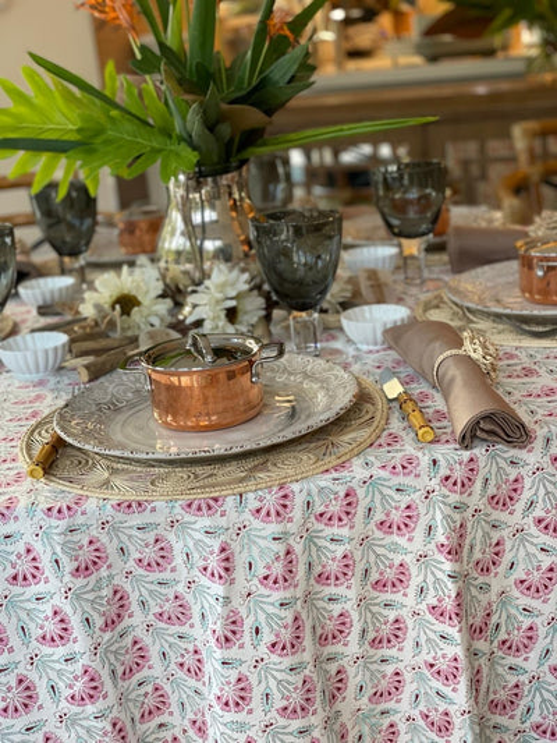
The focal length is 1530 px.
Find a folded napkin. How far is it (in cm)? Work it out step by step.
Location: (458, 384)
Edges: (405, 324), (514, 445)
Size in pixels = √((514 - 405)² + (445 - 324)²) = 163 px
Real size ≈ 15.9 cm
Distance from the camera = focal length · real size / size in pixels = 1530 · 15.9 / 163 = 149.2 cm
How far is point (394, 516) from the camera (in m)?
1.406
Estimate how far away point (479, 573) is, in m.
1.433
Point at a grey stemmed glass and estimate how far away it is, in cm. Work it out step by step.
Location: (300, 265)
Edges: (294, 209), (308, 353)
Size in pixels = √((308 - 294)² + (353 - 209)²) = 145 px
Real size ≈ 16.2 cm
Distance from the camera = focal length · real size / size in pixels = 1530 · 16.2 / 145 = 170.9 cm
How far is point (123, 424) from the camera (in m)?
1.524
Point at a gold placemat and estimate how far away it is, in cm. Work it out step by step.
Location: (215, 470)
Edges: (42, 481), (382, 431)
Size in pixels = √((382 - 42)² + (481 - 431)²) = 344 px
Real size ≈ 32.2 cm
Distance from the camera = focal length · real size / size in pixels = 1530 · 32.2 / 344 = 143.2 cm
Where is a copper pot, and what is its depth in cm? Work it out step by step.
Location: (206, 379)
Edges: (149, 388), (283, 354)
Size in pixels = √((283 - 149)² + (388 - 354)²) = 138 px
Real size ≈ 13.4 cm
Distance from the camera = focal length · real size / size in pixels = 1530 · 13.4 / 138 = 148.6 cm
